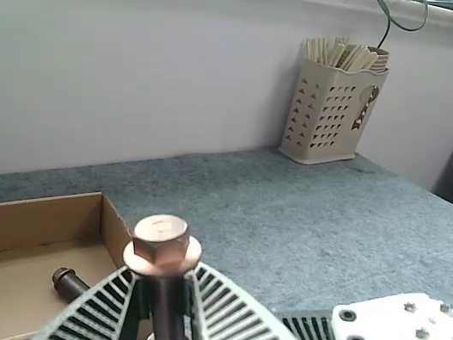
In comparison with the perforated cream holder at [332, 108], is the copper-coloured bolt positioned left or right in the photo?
left
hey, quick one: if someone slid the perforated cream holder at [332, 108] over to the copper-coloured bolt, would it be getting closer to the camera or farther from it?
closer
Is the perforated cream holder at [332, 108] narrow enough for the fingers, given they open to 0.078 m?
no
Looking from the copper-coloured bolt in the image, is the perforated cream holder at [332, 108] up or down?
up
